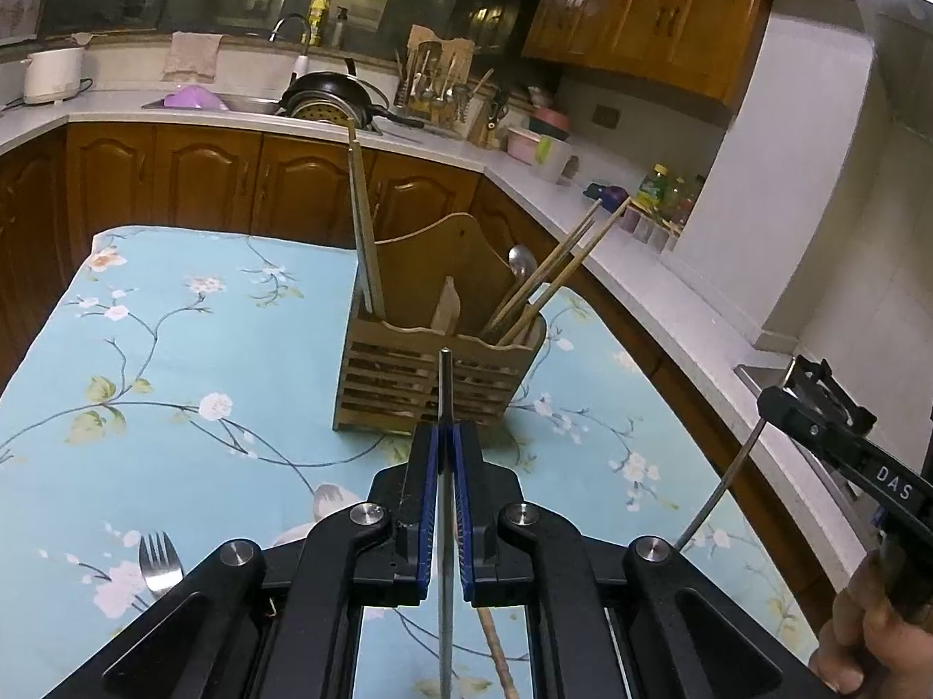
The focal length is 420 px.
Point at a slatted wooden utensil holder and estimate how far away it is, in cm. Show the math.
Position in the image: (390, 366)
Edges: (343, 356), (518, 386)
Apparent size = √((518 − 343)² + (386 − 356)²) = 178 px
True size ≈ 14.3 cm
Depth = focal length × true size ÷ apparent size = 420 × 14.3 ÷ 178 = 33.7 cm
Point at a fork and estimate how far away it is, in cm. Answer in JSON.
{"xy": [161, 567], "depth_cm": 19.2}
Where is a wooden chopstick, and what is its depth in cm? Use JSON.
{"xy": [527, 317], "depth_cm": 32.3}
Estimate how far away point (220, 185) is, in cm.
113.1
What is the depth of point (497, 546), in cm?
6.9
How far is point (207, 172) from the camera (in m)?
1.09
